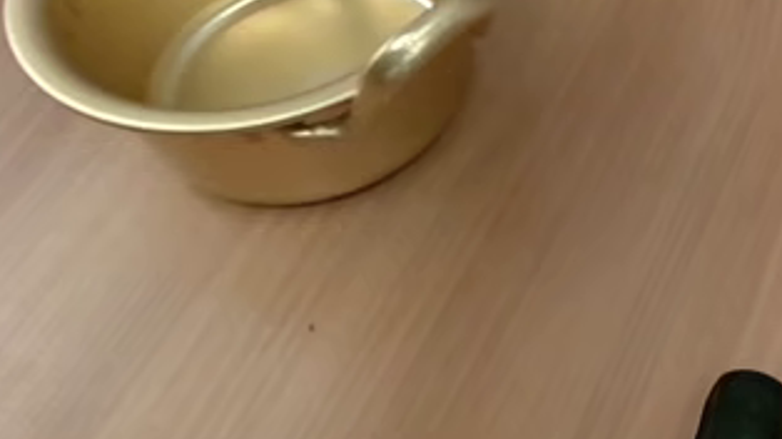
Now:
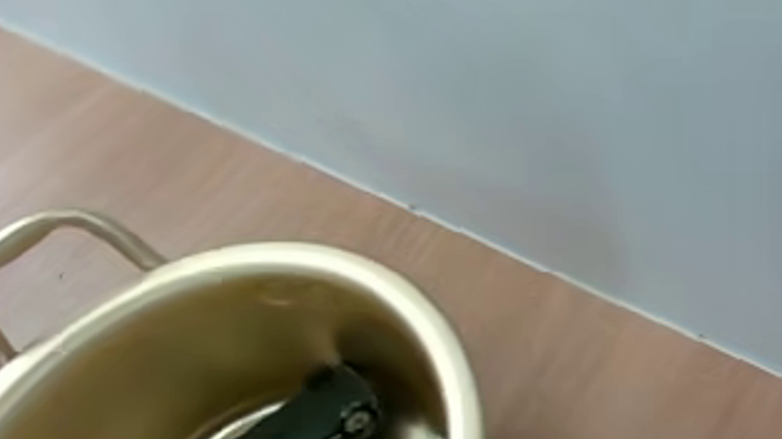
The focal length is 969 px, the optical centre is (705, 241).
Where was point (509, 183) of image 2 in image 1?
out of view
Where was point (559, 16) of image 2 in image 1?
out of view
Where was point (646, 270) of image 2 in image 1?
out of view
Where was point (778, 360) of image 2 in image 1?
out of view
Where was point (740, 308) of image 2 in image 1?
out of view
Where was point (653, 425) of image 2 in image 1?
out of view
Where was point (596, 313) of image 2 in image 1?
out of view
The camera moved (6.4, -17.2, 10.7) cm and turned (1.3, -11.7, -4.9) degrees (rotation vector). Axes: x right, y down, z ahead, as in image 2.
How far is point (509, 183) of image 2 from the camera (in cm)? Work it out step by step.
Match in image 1: out of view, so can't triangulate
Depth by eye: about 33.6 cm
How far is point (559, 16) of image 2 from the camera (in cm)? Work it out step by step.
Match in image 1: out of view, so can't triangulate
Depth by eye: about 24.3 cm
